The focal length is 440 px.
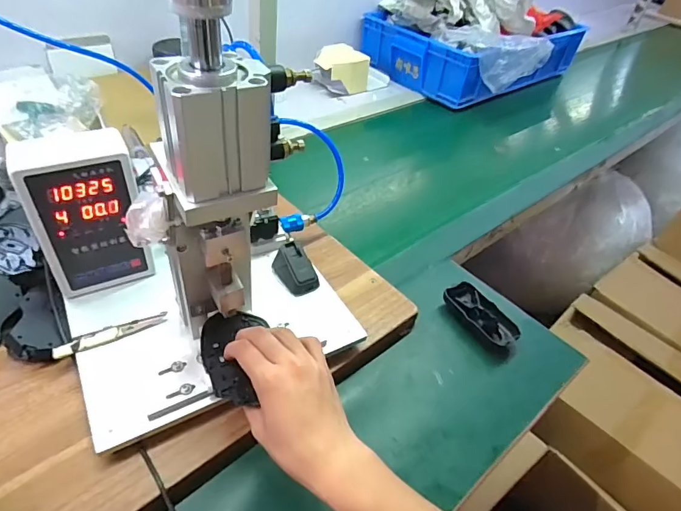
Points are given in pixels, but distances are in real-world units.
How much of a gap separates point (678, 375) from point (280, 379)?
1073mm

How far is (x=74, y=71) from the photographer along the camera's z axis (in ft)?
2.858

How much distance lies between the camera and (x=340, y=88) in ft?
3.808

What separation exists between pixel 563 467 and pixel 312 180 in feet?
2.494

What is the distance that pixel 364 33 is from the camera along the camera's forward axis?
1274 millimetres

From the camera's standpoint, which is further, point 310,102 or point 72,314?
point 310,102

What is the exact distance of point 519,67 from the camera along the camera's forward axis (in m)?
1.118

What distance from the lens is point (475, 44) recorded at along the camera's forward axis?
42.42 inches

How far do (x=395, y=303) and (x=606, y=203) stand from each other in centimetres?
101.6

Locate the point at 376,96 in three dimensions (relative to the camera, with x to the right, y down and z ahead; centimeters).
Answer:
(9.7, -43.1, 120.5)

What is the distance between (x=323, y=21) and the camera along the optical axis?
1197 millimetres

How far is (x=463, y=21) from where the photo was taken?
1.154 m

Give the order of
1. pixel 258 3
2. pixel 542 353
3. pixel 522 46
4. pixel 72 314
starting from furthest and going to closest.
pixel 522 46 > pixel 258 3 > pixel 542 353 > pixel 72 314

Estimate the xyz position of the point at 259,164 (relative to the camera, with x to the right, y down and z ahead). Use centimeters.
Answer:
(-5.9, -6.6, 32.0)

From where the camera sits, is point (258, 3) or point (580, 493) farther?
point (580, 493)

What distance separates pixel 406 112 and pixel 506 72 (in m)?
0.271

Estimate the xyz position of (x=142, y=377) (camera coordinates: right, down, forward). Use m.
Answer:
(-0.204, 0.125, 0.451)

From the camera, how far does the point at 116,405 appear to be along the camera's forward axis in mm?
431

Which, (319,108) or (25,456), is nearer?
(25,456)

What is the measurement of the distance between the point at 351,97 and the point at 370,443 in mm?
918

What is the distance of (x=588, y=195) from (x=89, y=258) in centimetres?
130.7

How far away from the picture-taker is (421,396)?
545 mm

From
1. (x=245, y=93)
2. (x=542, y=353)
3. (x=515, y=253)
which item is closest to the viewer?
(x=245, y=93)
